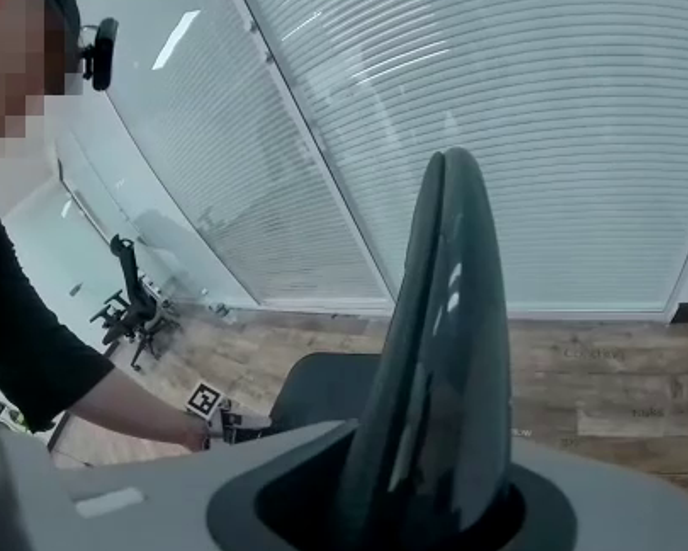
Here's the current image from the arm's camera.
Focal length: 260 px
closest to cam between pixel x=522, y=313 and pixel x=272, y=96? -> Pixel x=272, y=96
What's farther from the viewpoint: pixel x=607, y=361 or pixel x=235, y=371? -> Pixel x=235, y=371
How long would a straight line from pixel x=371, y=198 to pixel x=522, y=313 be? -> 29.1 inches
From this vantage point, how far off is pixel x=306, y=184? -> 36.8 inches
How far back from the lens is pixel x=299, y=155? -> 33.8 inches
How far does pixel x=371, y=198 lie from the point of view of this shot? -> 33.4 inches
